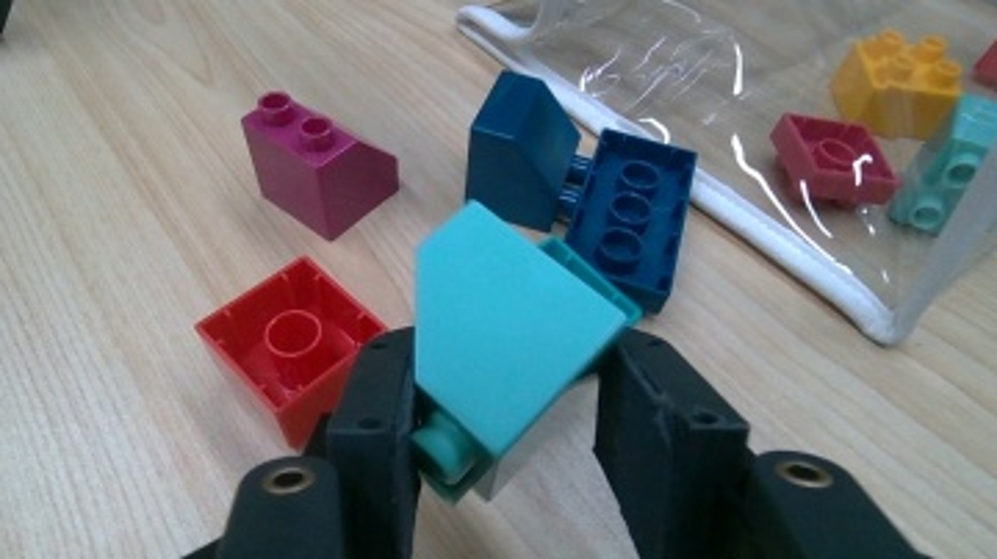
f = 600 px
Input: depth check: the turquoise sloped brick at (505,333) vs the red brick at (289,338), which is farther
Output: The red brick
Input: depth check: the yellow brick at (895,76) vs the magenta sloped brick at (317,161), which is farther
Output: The yellow brick
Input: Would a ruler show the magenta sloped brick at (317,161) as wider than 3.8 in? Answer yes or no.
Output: No
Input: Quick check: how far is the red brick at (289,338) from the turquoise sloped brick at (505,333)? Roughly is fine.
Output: 3 in
